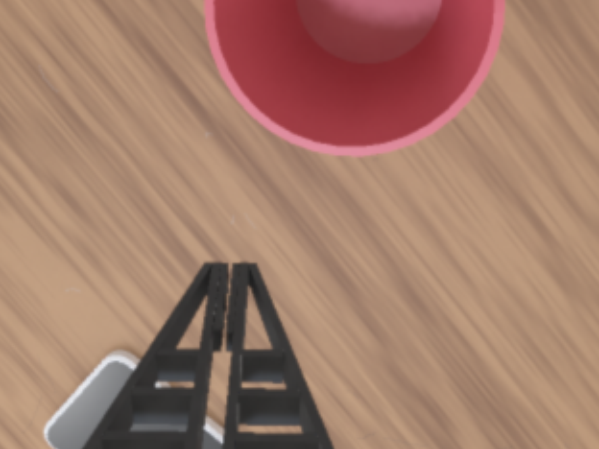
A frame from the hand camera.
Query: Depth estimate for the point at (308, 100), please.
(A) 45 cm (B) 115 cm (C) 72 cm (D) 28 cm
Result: (D) 28 cm
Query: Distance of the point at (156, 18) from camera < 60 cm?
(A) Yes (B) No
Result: (A) Yes
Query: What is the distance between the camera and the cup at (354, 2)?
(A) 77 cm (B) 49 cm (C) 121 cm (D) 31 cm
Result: (D) 31 cm
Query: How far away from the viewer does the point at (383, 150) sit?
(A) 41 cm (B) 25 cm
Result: (B) 25 cm
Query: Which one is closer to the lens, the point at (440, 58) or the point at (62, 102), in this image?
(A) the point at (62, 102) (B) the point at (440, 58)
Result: (B) the point at (440, 58)
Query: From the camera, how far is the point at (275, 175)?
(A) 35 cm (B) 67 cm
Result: (A) 35 cm
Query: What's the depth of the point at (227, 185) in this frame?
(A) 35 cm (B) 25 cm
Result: (A) 35 cm
